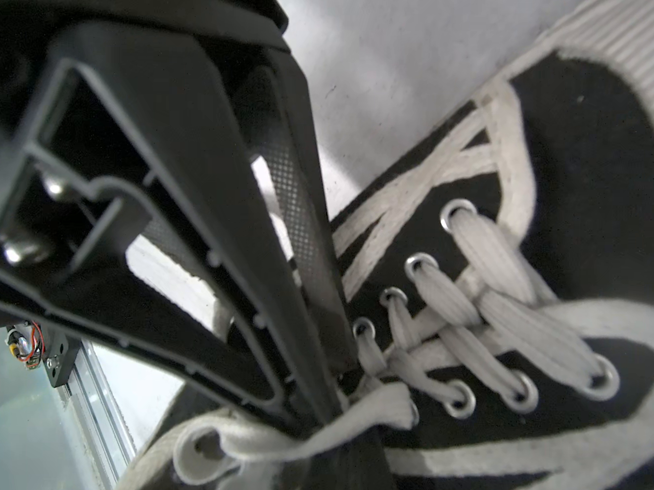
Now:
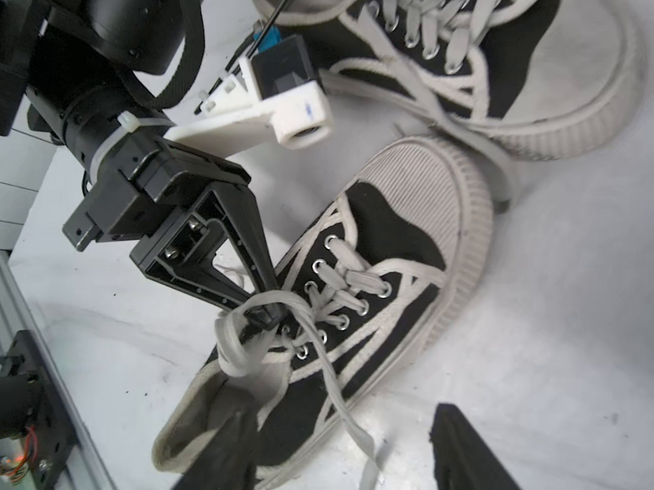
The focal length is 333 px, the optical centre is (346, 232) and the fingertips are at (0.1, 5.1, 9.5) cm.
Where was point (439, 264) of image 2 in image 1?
out of view
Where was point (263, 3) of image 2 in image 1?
out of view
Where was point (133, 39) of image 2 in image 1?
out of view
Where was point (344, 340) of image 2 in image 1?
[452, 447]
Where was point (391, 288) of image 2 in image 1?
[618, 382]
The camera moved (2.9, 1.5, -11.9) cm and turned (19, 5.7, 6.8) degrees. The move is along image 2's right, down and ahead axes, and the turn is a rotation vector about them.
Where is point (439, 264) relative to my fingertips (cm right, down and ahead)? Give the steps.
Same point in image 1: out of view, so can't triangulate
Depth by eye ≈ 17.4 cm
Right of the camera = (x − centre x) × depth ÷ focal length = (439 − 346) × 17.4 ÷ 333 = 4.9 cm
Down from the camera = (y − centre y) × depth ÷ focal length = (264 − 232) × 17.4 ÷ 333 = 1.7 cm
From the fingertips = (right, down, depth) − fingertips = (4.9, 1.7, 17.4) − (0.1, 5.1, 9.5) = (4.8, -3.4, 7.9) cm
Would the fingertips close on that exact spot? no
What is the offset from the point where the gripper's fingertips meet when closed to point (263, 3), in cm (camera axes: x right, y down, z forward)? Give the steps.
Same point in image 1: out of view, so can't triangulate
Depth by eye ≈ 21.6 cm
Right of the camera ≈ -5.4 cm
Down from the camera ≈ -13.9 cm
From the fingertips = (right, down, depth) − fingertips = (-5.4, -13.9, 21.6) − (0.1, 5.1, 9.5) = (-5.5, -19.0, 12.1) cm
Would the fingertips close on that exact spot? no
